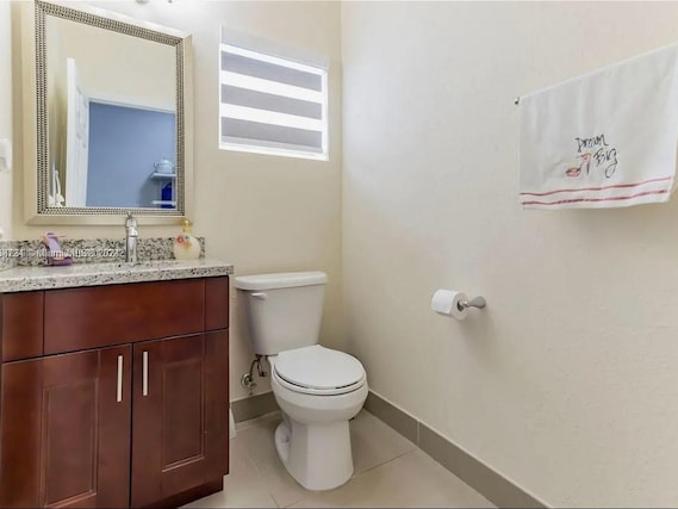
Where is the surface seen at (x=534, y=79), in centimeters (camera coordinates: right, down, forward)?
(64, -58, 118)

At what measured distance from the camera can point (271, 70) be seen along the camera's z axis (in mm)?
2050

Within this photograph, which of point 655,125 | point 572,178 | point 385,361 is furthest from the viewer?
point 385,361

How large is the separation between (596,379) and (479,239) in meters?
0.58

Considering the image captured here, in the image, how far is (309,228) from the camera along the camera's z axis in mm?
2114

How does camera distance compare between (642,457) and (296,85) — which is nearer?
(642,457)

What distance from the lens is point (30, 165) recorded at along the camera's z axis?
148 cm

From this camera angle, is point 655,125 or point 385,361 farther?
point 385,361

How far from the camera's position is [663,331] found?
35.4 inches

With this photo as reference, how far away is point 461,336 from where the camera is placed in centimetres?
146

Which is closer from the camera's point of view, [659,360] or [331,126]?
[659,360]

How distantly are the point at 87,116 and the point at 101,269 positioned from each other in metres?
0.73

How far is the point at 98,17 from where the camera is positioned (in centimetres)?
158

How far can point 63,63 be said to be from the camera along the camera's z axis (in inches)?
60.6

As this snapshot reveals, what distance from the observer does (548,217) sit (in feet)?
3.75

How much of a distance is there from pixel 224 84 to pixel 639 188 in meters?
1.85

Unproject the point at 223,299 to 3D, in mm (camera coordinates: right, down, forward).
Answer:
(-427, 168, 1372)

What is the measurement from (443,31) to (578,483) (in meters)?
1.70

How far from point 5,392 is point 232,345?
0.94 m

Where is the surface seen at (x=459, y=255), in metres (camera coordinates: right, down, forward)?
(0.49, 0.01, 1.46)

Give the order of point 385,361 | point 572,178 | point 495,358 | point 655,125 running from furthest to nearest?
point 385,361 → point 495,358 → point 572,178 → point 655,125

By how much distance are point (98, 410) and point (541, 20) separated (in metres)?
1.87

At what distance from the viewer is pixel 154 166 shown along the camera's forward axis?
1.70 meters
